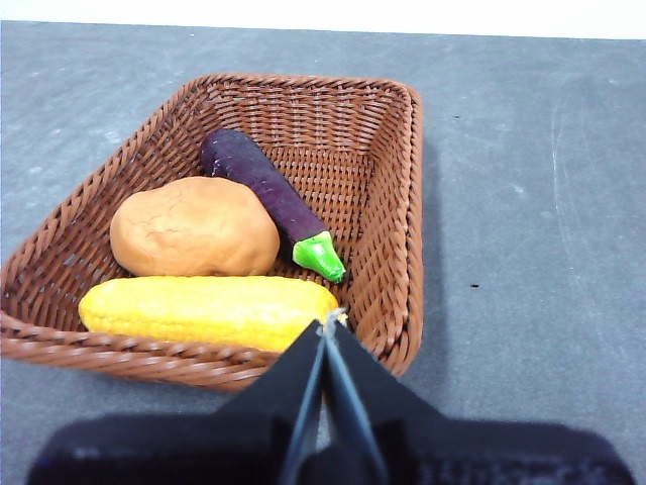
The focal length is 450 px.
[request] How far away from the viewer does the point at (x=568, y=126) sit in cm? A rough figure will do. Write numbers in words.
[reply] forty-five centimetres
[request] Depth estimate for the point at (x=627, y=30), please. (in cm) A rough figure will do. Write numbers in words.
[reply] sixty-four centimetres
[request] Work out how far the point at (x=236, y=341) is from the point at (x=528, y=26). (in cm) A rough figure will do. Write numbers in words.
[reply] sixty-six centimetres
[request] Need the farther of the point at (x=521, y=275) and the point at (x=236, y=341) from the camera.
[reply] the point at (x=521, y=275)
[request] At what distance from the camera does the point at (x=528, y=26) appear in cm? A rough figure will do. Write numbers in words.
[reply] sixty-five centimetres
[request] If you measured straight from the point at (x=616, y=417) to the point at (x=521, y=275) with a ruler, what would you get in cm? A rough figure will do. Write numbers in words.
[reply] ten centimetres
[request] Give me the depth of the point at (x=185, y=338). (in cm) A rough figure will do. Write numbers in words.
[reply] twenty-one centimetres
